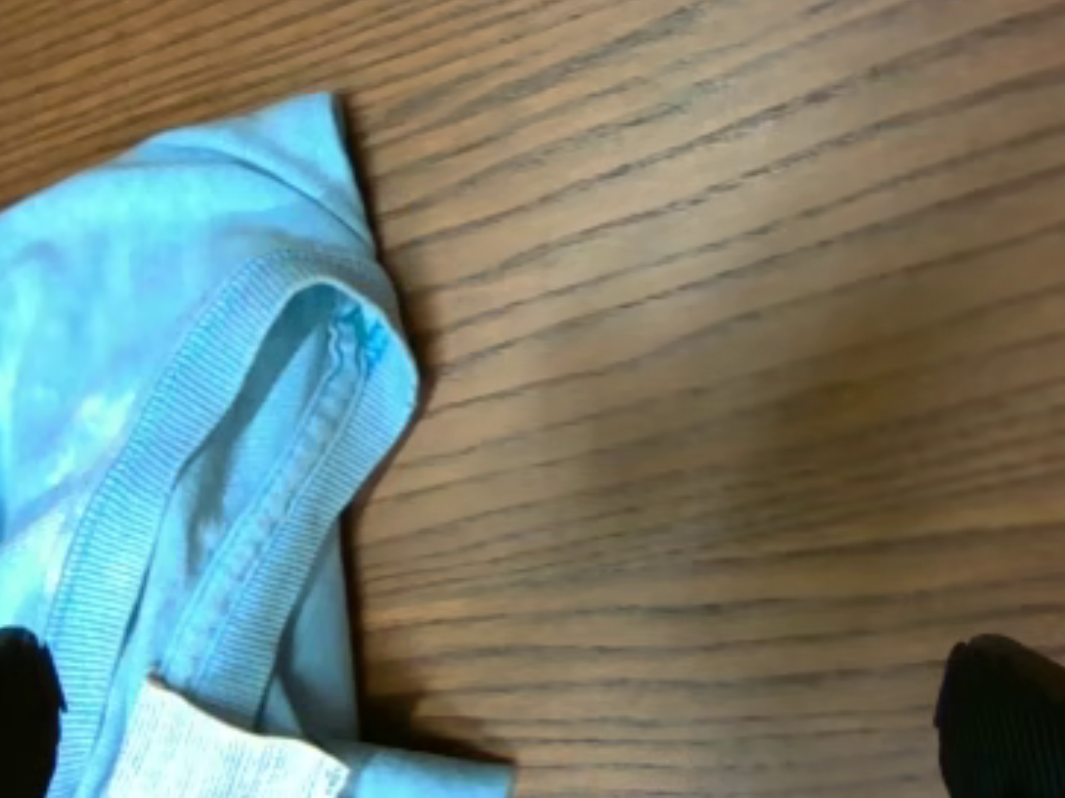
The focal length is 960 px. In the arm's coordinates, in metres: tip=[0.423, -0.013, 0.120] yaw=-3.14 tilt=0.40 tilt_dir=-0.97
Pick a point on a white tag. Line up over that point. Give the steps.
White tag: at (221, 781)
Where the gripper would land: (629, 436)
Offset right in the image ≈ -0.081 m
Offset up in the image ≈ -0.072 m
Image right, in the arm's axes = (cos(yaw), sin(yaw)) = (cos(-3.14), sin(-3.14)) = (-1.000, -0.002)
Image up, in the arm's axes = (-sin(yaw), cos(yaw)) = (0.002, -1.000)
Move = offset right · image right + offset up · image up = -0.081 · (-1.000, -0.002) + (-0.072) · (0.002, -1.000) = (0.081, 0.072) m
Target = tip + move = (0.423, -0.013) + (0.081, 0.072) = (0.504, 0.059) m
Length of the move = √(0.081² + 0.072²) = 0.108 m
Lined up to begin with (within 0.02 m)? 0.108 ≥ 0.02, so no
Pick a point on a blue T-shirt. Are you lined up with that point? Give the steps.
Blue T-shirt: at (57, 447)
Where the gripper would land: (629, 436)
Offset right in the image ≈ -0.129 m
Offset up in the image ≈ -0.004 m
Image right, in the arm's axes = (cos(yaw), sin(yaw)) = (cos(-3.14), sin(-3.14)) = (-1.000, -0.002)
Image up, in the arm's axes = (-sin(yaw), cos(yaw)) = (0.002, -1.000)
Move = offset right · image right + offset up · image up = -0.129 · (-1.000, -0.002) + (-0.004) · (0.002, -1.000) = (0.129, 0.004) m
Target = tip + move = (0.423, -0.013) + (0.129, 0.004) = (0.552, -0.009) m
Length of the move = √(0.129² + 0.004²) = 0.129 m
Lined up (within 0.02 m)? 0.129 ≥ 0.02, so no
